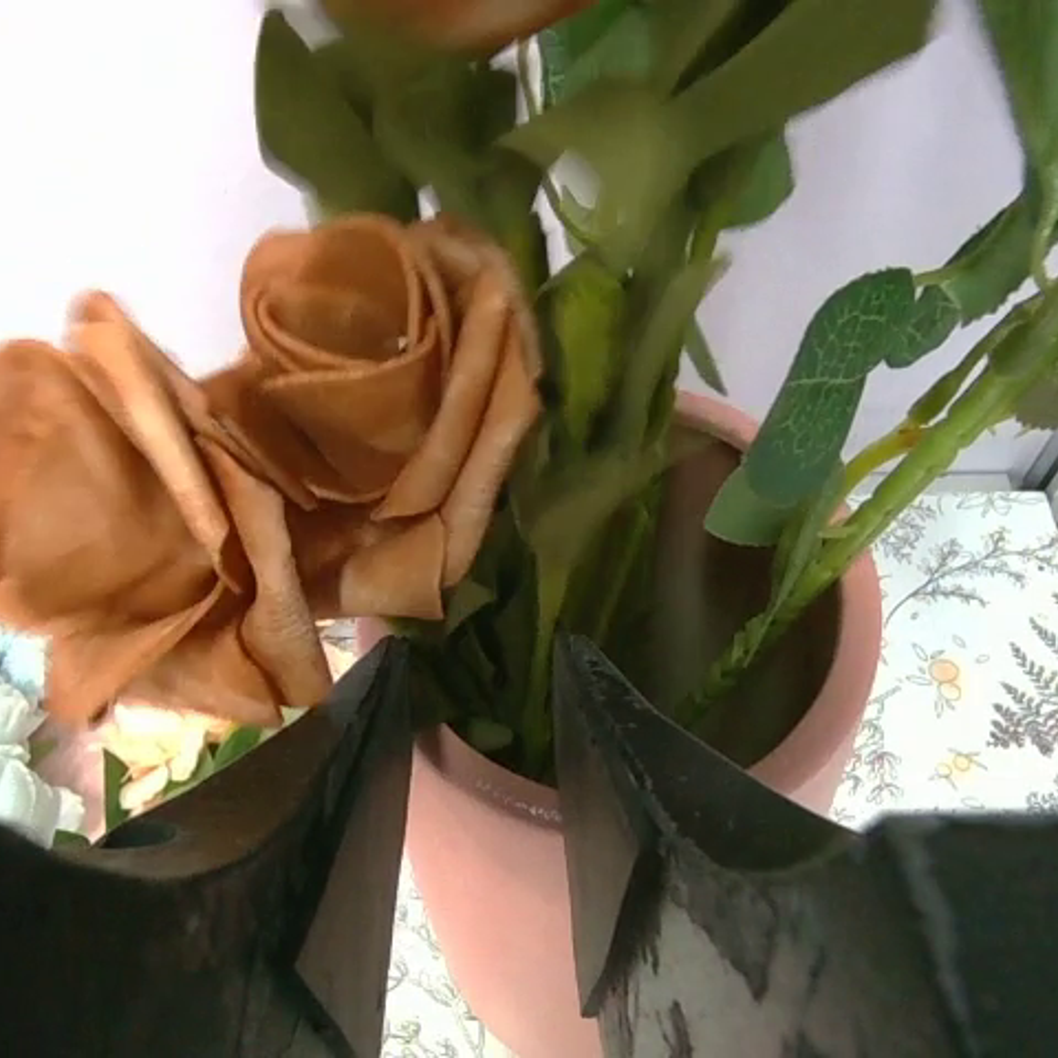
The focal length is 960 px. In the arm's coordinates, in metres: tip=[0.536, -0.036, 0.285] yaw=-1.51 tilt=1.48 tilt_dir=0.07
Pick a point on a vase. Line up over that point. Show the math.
Vase: pixel (486, 849)
Going straight down, the gripper lands at: (480, 657)
Gap right in the picture ~ -0.001 m
Gap up in the picture ~ -0.024 m
Picture right, in the arm's axes = (cos(yaw), sin(yaw)) = (cos(-1.51), sin(-1.51)) = (0.061, -0.998)
Picture up, in the arm's axes = (-sin(yaw), cos(yaw)) = (0.998, 0.061)
Move = gap right * picture right + gap up * picture up = -0.001 * (0.061, -0.998) + (-0.024) * (0.998, 0.061) = (-0.024, 0.000) m
New position = tip + move = (0.536, -0.036) + (-0.024, 0.000) = (0.512, -0.036) m
Length of the move = sqrt((-0.024)**2 + 0.000**2) = 0.024 m
Lined up before the move (within 0.02 m)? 0.024 >= 0.02, so no
